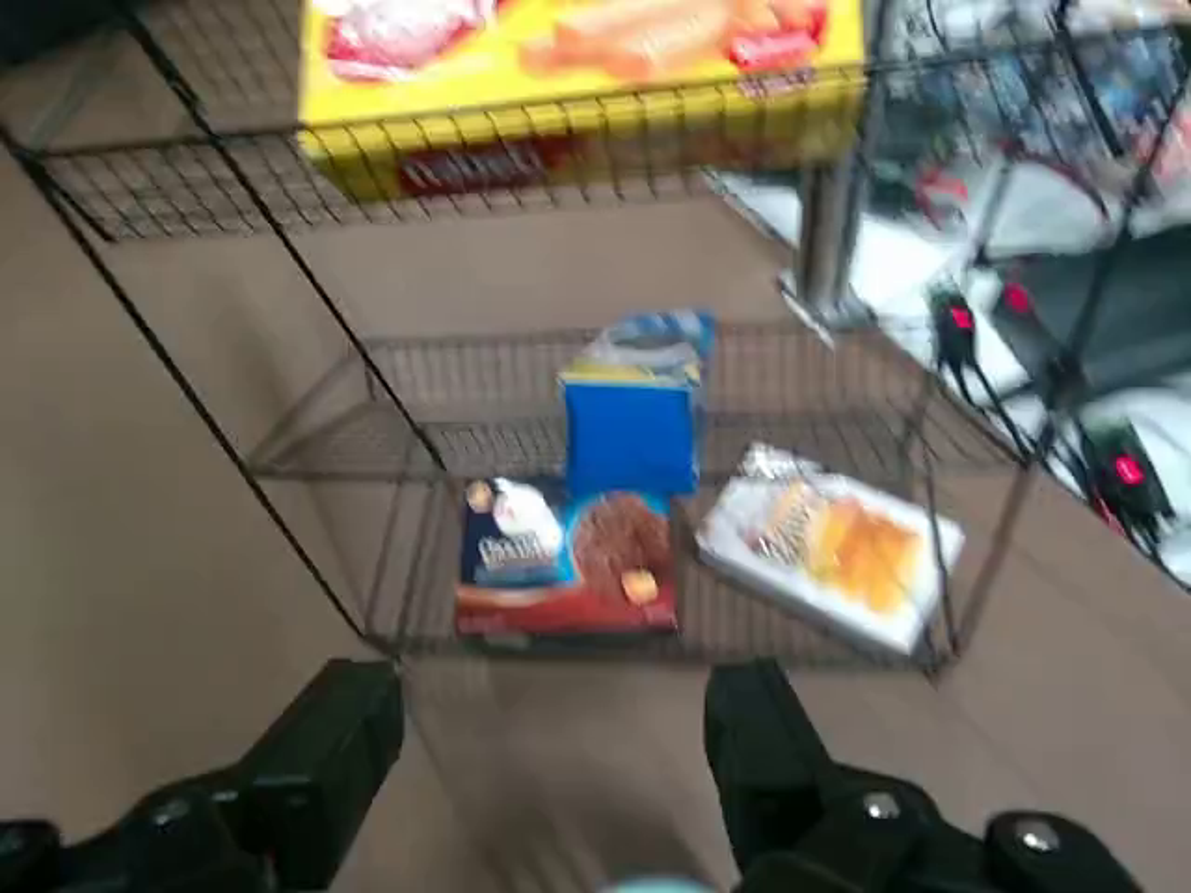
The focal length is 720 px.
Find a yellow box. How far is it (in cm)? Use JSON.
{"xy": [432, 97], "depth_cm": 25.6}
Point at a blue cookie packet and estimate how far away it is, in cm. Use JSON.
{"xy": [635, 382], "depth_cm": 30.7}
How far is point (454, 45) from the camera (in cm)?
25.8
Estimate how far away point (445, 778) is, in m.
0.515
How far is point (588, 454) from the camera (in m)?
0.318
